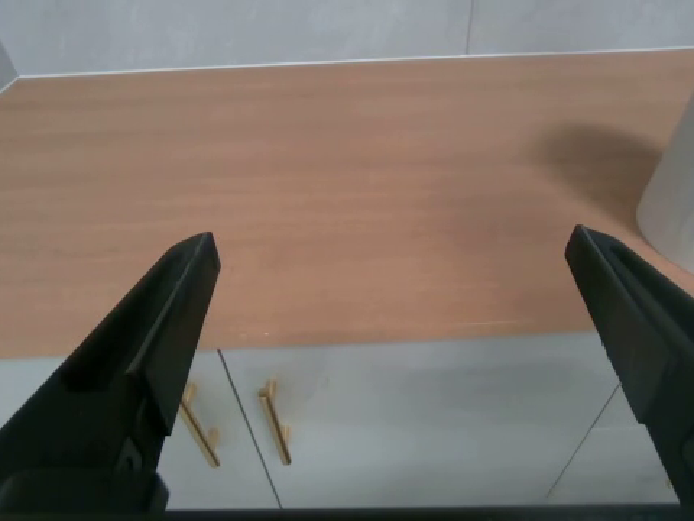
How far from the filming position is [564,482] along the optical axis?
0.73 meters

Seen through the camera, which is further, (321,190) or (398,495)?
(398,495)

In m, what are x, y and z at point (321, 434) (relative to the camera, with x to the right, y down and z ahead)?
(-0.029, 0.201, 0.539)

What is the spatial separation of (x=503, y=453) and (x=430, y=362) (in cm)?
27.9

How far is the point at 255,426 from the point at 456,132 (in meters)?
0.46

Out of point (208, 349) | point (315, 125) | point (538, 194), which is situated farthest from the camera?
point (315, 125)

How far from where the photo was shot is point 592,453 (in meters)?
0.64

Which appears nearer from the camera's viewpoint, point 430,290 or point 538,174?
point 430,290

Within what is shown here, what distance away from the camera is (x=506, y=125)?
2.163 ft

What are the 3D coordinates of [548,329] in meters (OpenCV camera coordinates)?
(0.170, 0.058, 0.389)

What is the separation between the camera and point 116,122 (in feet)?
2.25

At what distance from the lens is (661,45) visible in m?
0.83

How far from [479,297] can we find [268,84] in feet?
1.79

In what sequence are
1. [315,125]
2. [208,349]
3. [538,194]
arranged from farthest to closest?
[315,125] → [538,194] → [208,349]

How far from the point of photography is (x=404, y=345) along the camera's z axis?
39.3cm

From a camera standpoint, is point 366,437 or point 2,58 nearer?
point 366,437

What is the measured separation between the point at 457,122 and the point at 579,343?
1.224ft

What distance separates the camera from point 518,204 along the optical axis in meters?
0.52

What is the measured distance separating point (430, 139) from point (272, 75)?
33.4 cm

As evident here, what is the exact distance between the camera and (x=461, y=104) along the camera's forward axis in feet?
2.33

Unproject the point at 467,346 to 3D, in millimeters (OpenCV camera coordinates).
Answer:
(106, 75, 408)

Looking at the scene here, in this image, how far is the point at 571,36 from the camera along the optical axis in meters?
0.82

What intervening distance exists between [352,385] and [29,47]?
2.632 ft
